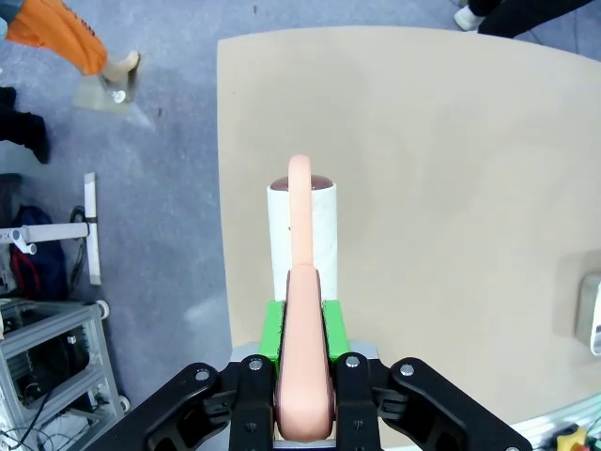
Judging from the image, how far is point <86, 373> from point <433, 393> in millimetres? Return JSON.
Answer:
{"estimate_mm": 1492}
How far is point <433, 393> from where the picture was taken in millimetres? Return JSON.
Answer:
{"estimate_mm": 90}
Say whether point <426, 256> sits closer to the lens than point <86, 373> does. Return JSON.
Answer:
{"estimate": true}
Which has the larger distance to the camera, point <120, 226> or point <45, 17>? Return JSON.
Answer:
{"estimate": "point <120, 226>"}
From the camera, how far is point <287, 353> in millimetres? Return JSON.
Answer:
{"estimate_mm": 115}
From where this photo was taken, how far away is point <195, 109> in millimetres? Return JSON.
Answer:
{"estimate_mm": 1304}
